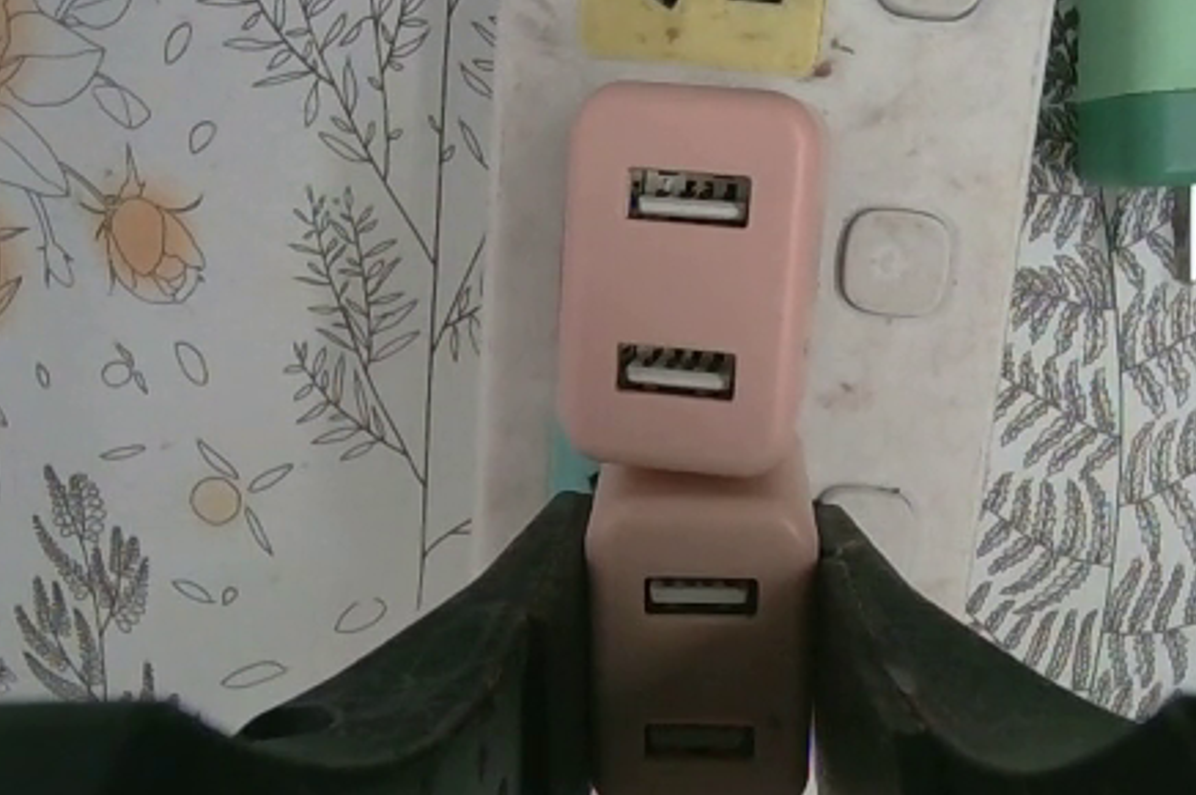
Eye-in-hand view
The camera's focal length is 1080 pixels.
To get the white power strip over to the dusty-pink two-port USB plug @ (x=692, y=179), would it have to go right or left in the image?
=> left
Fingers open to 4 cm. Is the dusty-pink two-port USB plug too wide for them? Answer yes or no.
=> no
